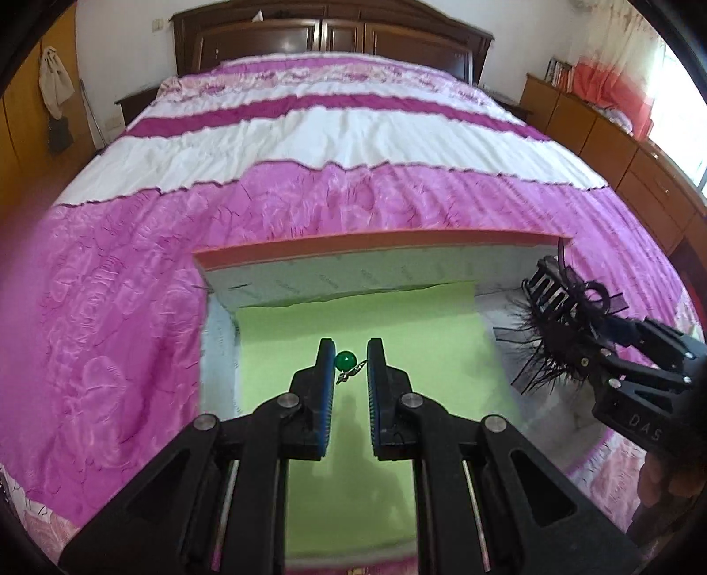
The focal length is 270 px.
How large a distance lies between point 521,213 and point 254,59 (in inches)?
51.33

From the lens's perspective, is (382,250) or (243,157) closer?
(382,250)

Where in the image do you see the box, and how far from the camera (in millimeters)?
[376, 247], 150 millimeters

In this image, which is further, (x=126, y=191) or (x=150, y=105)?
(x=150, y=105)

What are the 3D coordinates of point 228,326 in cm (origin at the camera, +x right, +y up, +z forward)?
(-8.3, -3.0, 17.1)

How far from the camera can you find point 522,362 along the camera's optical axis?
18.7cm

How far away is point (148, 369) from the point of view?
0.148m

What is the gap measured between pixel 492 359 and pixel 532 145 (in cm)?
77.6

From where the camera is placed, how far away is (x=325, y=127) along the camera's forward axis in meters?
0.415

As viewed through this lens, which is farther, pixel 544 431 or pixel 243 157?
pixel 243 157

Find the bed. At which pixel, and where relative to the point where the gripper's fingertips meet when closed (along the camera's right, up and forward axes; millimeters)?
(309, 198), offset (-42, 125, 151)

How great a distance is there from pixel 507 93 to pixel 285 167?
2205 mm

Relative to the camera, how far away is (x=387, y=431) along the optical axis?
0.069 m

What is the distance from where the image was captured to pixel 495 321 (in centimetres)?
21.1

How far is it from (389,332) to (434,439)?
13.8cm

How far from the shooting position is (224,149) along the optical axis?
1.245 feet

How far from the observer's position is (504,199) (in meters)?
0.338

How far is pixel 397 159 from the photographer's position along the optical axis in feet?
1.216

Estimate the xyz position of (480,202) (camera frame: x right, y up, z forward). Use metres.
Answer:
(0.173, 0.105, 0.318)

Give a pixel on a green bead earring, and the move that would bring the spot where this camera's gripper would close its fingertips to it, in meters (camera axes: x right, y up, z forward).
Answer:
(345, 361), offset (-0.001, -0.001, -0.012)
